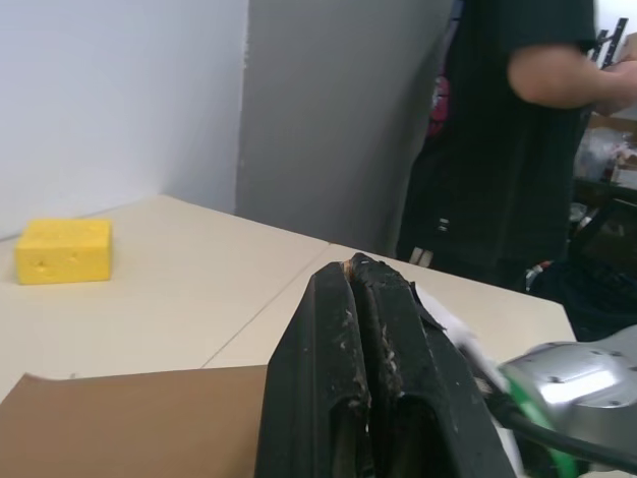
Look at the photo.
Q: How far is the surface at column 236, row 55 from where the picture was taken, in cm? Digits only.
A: 93.3
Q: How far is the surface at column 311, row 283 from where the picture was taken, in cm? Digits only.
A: 8.2
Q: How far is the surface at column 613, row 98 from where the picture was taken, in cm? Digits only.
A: 74.8
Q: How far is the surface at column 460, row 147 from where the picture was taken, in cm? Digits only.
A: 85.7
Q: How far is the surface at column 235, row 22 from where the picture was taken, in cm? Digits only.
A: 89.4
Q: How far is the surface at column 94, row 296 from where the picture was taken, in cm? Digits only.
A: 47.6
